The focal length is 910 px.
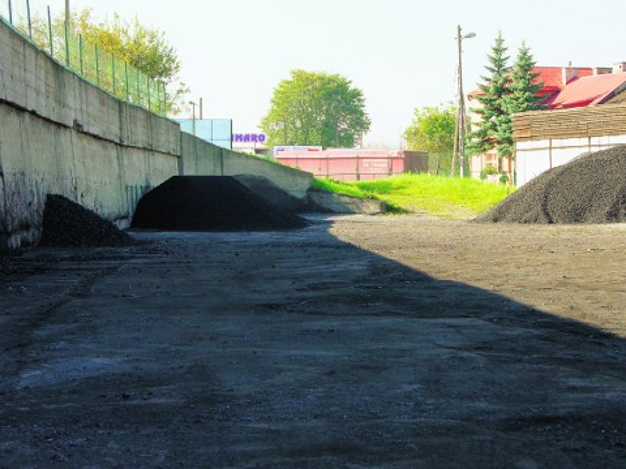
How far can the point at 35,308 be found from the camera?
345 inches

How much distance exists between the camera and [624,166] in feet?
92.3

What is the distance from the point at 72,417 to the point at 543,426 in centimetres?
227

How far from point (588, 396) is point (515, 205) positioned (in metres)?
24.6

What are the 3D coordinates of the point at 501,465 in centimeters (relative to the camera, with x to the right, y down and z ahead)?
(76, 93, 365)

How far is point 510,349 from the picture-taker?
21.0 ft

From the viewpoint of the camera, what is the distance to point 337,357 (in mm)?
6115

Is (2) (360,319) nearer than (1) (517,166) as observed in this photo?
Yes

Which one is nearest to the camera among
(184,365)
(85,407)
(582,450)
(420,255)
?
(582,450)

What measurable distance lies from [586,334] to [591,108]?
3114 cm

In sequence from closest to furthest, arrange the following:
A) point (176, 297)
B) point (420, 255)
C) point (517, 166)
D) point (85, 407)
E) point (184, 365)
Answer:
point (85, 407), point (184, 365), point (176, 297), point (420, 255), point (517, 166)

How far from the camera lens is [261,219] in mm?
26664

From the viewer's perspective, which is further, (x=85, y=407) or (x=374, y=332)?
(x=374, y=332)

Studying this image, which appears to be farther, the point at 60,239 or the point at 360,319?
the point at 60,239

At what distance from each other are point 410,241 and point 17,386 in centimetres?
1521

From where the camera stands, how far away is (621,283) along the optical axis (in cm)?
1080

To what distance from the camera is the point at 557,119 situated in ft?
124

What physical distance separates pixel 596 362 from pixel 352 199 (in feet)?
124

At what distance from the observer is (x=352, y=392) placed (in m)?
5.01

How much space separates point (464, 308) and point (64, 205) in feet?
35.3

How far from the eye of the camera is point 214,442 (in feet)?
13.3

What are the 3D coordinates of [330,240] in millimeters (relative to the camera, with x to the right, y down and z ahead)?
(403, 134, 20811)

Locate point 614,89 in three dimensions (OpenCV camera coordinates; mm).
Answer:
(21632, -10424, 64642)
